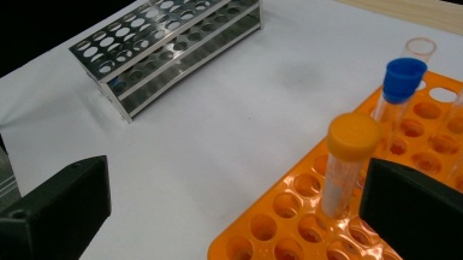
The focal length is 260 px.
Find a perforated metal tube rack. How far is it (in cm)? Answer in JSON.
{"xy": [144, 51], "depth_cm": 29.4}
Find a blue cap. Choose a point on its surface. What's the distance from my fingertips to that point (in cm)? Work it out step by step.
Where the fingertips would meet: at (228, 164), depth ≈ 11.2 cm
Blue cap: at (407, 69), depth ≈ 12.6 cm
Ahead = object depth - fingertip depth = 12.6 - 11.2 = 1.4 cm
Right of the fingertips ≈ 8.8 cm
Down from the fingertips ≈ -4.5 cm
Straight-line distance = sqrt(ahead^2 + right^2 + down^2) = sqrt(1.4^2 + 8.8^2 + (-4.5)^2) = 10.0 cm
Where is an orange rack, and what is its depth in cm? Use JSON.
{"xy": [285, 248], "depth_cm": 17.2}
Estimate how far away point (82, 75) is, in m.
0.425
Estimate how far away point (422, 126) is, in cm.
19.5
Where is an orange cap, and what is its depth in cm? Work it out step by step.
Position in the image: (354, 135)
Edge pixels: (348, 160), (358, 113)
Span in pixels = sqrt((358 - 348)^2 + (160 - 113)^2) = 48 px
True span ≈ 2.2 cm
Distance from the camera = focal length * true span / span in pixels = 260 * 2.2 / 48 = 11.9 cm
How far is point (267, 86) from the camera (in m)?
0.320
